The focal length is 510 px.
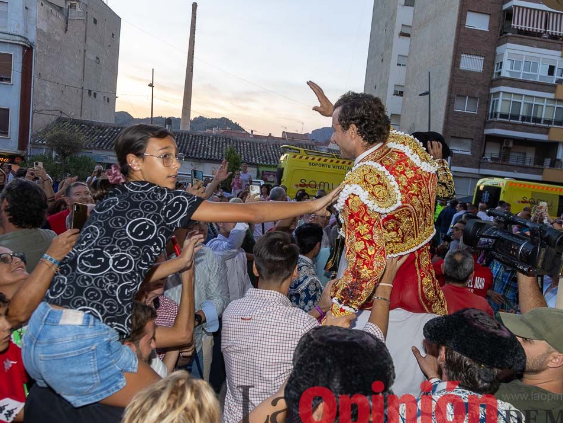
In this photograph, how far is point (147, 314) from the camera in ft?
8.76

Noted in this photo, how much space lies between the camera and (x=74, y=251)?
2.30 m

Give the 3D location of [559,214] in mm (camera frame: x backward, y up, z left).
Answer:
(-21926, -143, -12103)

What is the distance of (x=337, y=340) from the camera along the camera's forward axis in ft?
5.72

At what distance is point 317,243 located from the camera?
572cm

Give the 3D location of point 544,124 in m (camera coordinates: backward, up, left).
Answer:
(-30.76, 5.30, -16.13)

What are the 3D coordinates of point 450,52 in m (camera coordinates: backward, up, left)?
(-30.29, 9.53, -10.14)

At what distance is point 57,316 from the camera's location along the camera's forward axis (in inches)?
86.8

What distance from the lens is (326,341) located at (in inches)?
68.8

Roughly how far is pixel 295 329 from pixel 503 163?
31.6 m

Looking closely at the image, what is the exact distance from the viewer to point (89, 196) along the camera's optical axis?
6043mm

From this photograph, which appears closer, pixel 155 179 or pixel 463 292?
pixel 155 179

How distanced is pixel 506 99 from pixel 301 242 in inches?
1124

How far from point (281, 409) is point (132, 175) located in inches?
53.1

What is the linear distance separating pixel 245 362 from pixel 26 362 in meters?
1.06

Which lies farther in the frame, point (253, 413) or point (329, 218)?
point (329, 218)

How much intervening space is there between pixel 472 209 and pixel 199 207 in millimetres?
10604

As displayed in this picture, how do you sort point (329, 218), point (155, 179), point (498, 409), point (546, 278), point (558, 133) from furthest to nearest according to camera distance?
point (558, 133), point (329, 218), point (546, 278), point (155, 179), point (498, 409)

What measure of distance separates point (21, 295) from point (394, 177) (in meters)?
2.13

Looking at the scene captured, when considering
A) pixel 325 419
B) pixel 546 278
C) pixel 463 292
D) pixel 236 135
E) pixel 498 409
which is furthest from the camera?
pixel 236 135

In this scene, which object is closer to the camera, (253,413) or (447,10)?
(253,413)

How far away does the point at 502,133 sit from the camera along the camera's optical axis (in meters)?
30.2

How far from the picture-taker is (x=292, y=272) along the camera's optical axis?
3238 mm
